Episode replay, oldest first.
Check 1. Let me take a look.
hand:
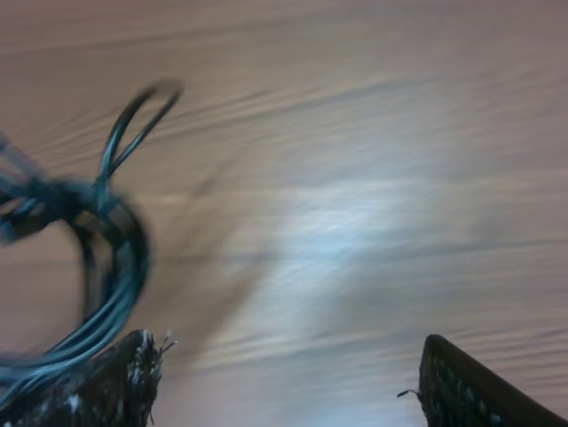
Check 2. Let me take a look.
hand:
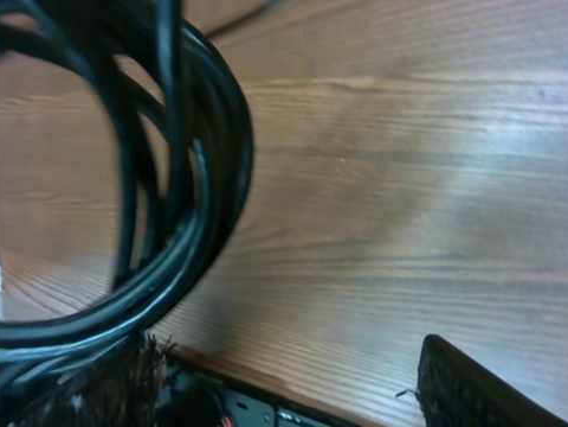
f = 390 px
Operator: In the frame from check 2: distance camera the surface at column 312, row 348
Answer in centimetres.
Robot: 43.7 centimetres
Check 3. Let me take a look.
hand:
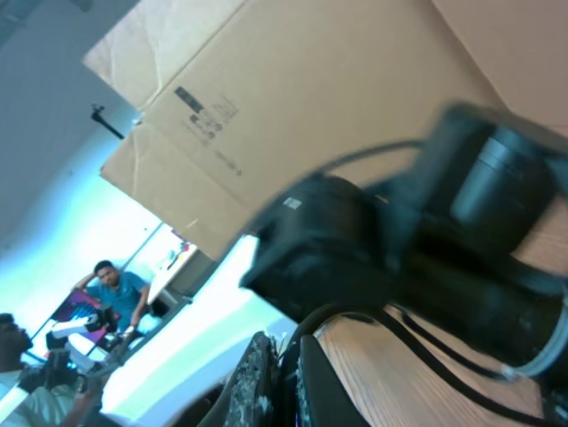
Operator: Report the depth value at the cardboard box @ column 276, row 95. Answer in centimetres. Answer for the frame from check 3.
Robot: 83.6 centimetres
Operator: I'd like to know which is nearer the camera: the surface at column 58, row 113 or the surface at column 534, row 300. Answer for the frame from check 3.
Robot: the surface at column 534, row 300
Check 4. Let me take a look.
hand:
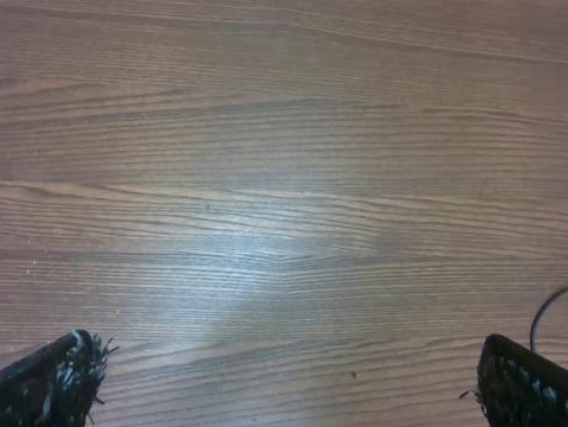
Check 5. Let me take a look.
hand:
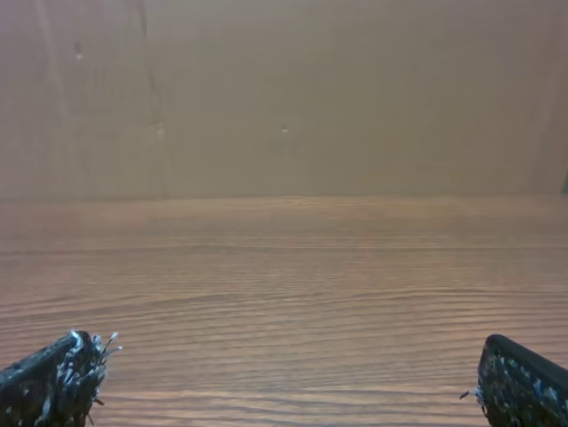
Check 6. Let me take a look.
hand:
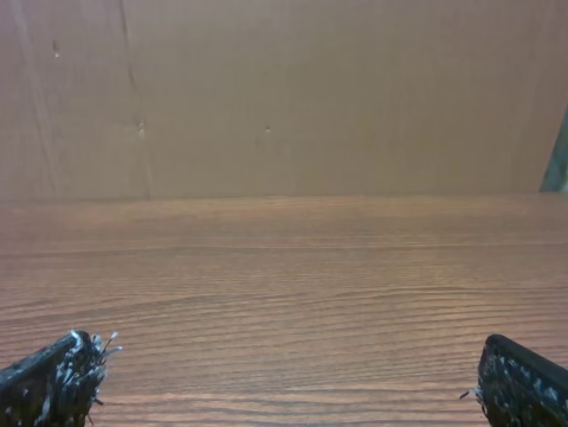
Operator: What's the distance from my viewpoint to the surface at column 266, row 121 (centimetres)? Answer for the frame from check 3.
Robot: 84.3 centimetres
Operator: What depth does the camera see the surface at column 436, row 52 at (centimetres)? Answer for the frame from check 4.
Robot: 50.7 centimetres
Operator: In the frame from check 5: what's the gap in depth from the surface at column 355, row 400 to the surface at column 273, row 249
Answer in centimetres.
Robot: 19.9 centimetres
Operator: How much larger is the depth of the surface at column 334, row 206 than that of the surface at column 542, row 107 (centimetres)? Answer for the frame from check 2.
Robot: 10.0 centimetres
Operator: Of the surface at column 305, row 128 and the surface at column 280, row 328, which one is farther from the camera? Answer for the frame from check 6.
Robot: the surface at column 305, row 128
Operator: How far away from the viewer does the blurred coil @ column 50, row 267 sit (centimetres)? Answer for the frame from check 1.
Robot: 48.3 centimetres
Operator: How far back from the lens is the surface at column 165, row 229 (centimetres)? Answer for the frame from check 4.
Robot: 41.9 centimetres
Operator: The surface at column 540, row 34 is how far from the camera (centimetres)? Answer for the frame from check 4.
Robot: 53.5 centimetres
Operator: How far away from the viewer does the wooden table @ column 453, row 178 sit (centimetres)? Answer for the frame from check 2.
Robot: 34.8 centimetres
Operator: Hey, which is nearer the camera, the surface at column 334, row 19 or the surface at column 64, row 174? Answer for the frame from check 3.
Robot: the surface at column 334, row 19
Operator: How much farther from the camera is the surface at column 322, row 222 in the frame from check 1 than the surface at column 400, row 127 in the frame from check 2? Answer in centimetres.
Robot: 6.7 centimetres
